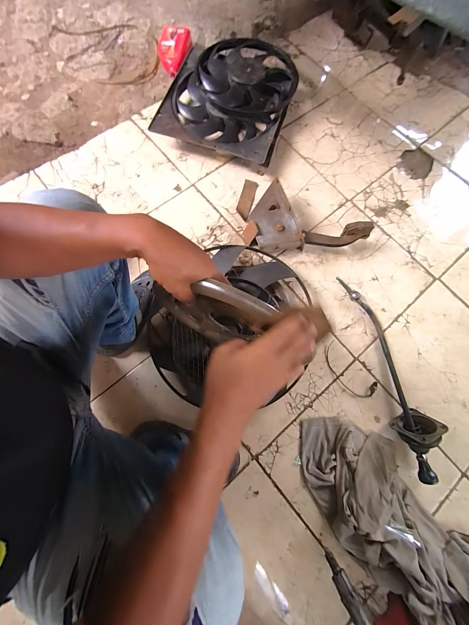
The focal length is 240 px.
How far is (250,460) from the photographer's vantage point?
2.198 feet

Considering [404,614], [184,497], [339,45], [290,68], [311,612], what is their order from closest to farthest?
[184,497] < [404,614] < [311,612] < [290,68] < [339,45]

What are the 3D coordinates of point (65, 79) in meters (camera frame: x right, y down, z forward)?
(-0.626, -0.880, 0.917)

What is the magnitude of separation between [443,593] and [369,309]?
661 millimetres

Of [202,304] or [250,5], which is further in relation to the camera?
[250,5]

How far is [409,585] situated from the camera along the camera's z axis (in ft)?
1.723

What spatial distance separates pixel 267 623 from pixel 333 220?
3.595ft

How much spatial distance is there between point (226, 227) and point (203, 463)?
0.727 m

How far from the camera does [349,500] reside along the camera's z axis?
59.7 centimetres

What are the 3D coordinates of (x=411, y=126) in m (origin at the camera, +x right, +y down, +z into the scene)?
(0.696, -0.733, 0.875)

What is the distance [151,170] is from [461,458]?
1.287 metres

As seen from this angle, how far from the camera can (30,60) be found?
3.012ft

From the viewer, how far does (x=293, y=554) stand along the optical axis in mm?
615

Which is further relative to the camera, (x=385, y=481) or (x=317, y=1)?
(x=317, y=1)

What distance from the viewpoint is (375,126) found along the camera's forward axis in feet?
2.915

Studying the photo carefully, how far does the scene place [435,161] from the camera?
32.68 inches

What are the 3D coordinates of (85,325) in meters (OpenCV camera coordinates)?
(-0.237, 0.019, 0.411)

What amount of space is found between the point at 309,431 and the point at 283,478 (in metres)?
0.135

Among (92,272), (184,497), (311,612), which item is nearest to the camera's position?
(184,497)

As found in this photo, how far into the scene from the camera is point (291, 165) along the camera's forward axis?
34.05 inches

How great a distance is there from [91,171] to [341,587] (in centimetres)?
124.6

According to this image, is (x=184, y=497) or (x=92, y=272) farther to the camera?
(x=92, y=272)

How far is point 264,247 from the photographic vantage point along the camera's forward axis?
75.4 cm
